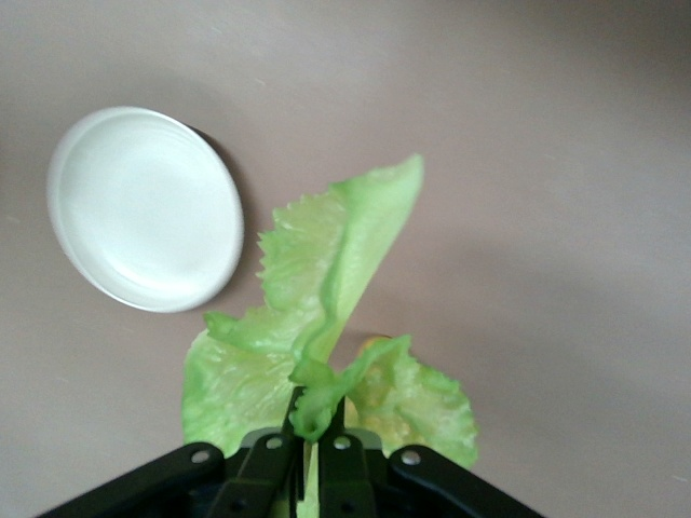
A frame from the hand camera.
### The spot at pixel x=99, y=64 — depth?
0.392 meters

### If you stretched a string from the spot at pixel x=245, y=200 straight to the spot at pixel x=625, y=496, how long would it be?
0.498 meters

### Estimate how far from the lens the spot at pixel x=245, y=200 is.
0.410 meters

### what's the gap in depth from the spot at pixel x=214, y=492 to the spot at pixel x=554, y=272
0.277 meters

### What's the distance from my viewpoint to the spot at pixel x=408, y=109?
0.364 meters

### How much distance separates the camera from the spot at pixel x=322, y=98?
0.372 meters

